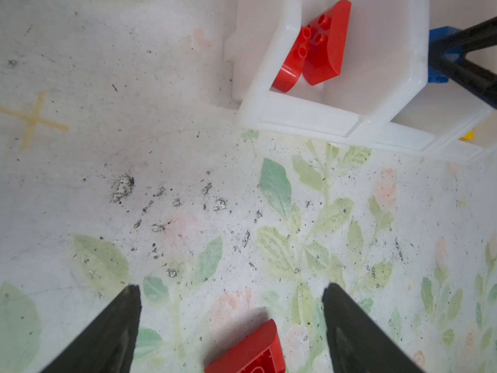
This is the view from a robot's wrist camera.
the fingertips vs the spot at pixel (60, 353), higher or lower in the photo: Higher.
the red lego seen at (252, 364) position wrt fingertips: Right by 1.3 cm, down by 11.0 cm, forward by 3.1 cm.
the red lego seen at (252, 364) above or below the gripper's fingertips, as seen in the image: Below.
